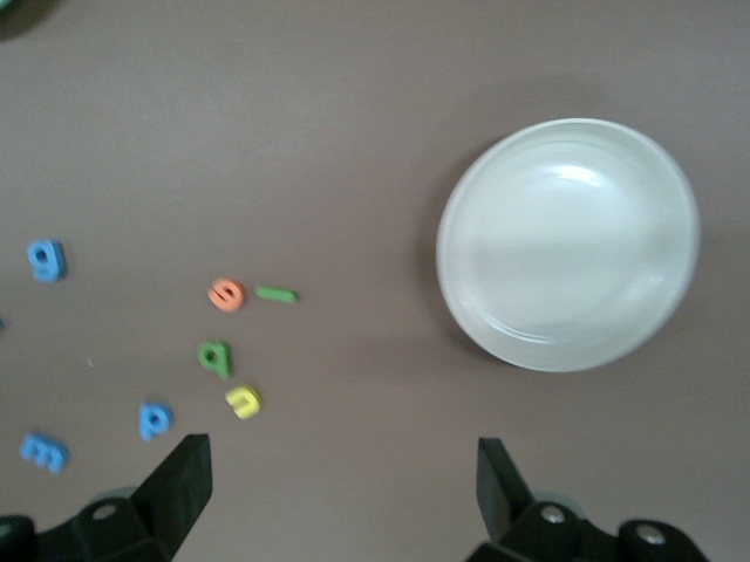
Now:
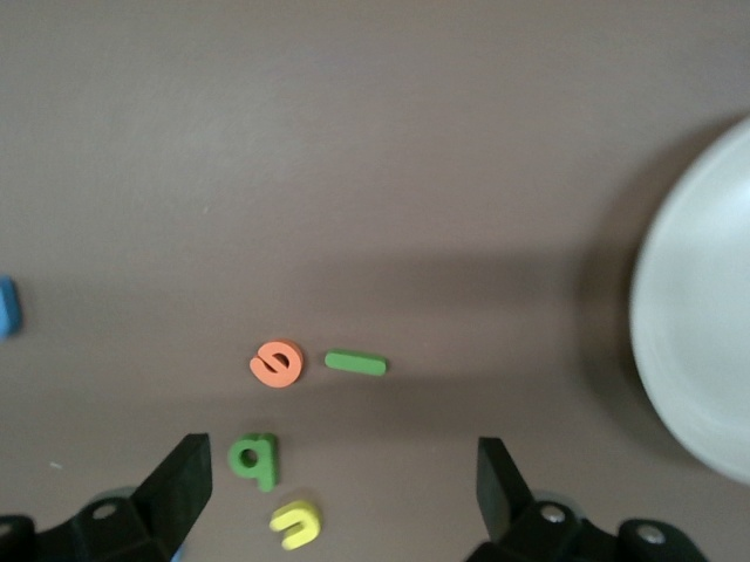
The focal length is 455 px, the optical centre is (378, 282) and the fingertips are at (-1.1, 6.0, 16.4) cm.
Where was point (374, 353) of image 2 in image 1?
[288, 288]
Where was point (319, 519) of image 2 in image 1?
[259, 399]
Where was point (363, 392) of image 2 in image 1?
[283, 314]
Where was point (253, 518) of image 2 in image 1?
[216, 396]
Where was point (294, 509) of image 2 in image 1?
[242, 391]
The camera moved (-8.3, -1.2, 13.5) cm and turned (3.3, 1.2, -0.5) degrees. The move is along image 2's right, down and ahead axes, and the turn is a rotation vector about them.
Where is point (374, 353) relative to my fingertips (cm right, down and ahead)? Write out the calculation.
In image 1: (288, 288)
Lens distortion: small
With the camera's turn undone = (288, 288) rotated by (-3.3, -1.2, 0.5) degrees = (278, 314)
Disparity in x = 278 − 374 = -96 px
Pixels from centre = 278 − 378 = -100 px
Depth = (focal length × move right − pixels from centre × move ahead) ÷ disparity = (455 × (-8.3) − (-100) × 13.5) ÷ (-96) = (-3776.5 − (-1350)) ÷ (-96) = -2426.5 ÷ (-96) = 25.3 cm
Right of the camera = (x − centre x) × depth ÷ focal length = (374 − 378) × 25.3 ÷ 455 = -0.2 cm
Down from the camera = (y − centre y) × depth ÷ focal length = (353 − 282) × 25.3 ÷ 455 = 3.9 cm
Offset = (right, down, depth) − fingertips = (-0.2, 3.9, 25.3) − (-1.1, 6.0, 16.4) = (0.9, -2.1, 8.9) cm
Between the fingers? no
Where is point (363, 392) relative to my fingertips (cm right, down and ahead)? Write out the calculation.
In image 1: (283, 314)
Lens distortion: small
With the camera's turn undone = (283, 314) rotated by (-3.3, -1.2, 0.5) degrees = (272, 340)
Disparity in x = 272 − 363 = -91 px
Pixels from centre = 272 − 378 = -106 px
Depth = (focal length × move right − pixels from centre × move ahead) ÷ disparity = (455 × (-8.3) − (-106) × 13.5) ÷ (-91) = (-3776.5 − (-1431)) ÷ (-91) = -2345.5 ÷ (-91) = 25.8 cm
Right of the camera = (x − centre x) × depth ÷ focal length = (363 − 378) × 25.8 ÷ 455 = -0.9 cm
Down from the camera = (y − centre y) × depth ÷ focal length = (392 − 282) × 25.8 ÷ 455 = 6.2 cm
Offset = (right, down, depth) − fingertips = (-0.9, 6.2, 25.8) − (-1.1, 6.0, 16.4) = (0.2, 0.2, 9.4) cm
Between the fingers? no
